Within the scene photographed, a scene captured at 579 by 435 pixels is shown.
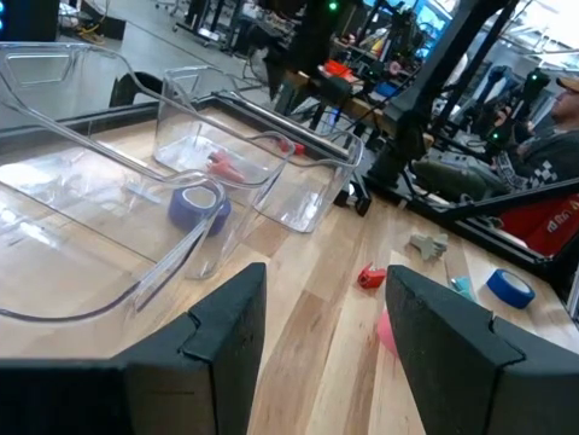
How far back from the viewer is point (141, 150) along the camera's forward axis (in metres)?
0.51

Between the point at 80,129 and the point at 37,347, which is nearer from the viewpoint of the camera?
the point at 37,347

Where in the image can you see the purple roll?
(198, 207)

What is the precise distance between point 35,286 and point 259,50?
52.0cm

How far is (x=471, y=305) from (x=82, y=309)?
10.73 inches

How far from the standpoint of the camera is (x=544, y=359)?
59 mm

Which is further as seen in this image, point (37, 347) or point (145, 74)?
point (145, 74)

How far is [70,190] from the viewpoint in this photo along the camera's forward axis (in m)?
0.38

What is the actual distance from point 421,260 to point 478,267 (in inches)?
5.43

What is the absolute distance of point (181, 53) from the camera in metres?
4.65

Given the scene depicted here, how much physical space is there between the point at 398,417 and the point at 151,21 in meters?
5.66

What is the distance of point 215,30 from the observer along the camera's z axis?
4976 mm

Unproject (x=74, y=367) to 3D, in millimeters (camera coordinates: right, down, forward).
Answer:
(-20, 14, 36)

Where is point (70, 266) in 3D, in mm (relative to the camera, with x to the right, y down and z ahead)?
(-170, 38, 303)

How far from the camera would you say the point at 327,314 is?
14.98 inches

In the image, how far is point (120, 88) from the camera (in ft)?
2.01

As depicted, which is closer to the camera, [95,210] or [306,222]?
[95,210]

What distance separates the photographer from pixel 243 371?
0.257 feet
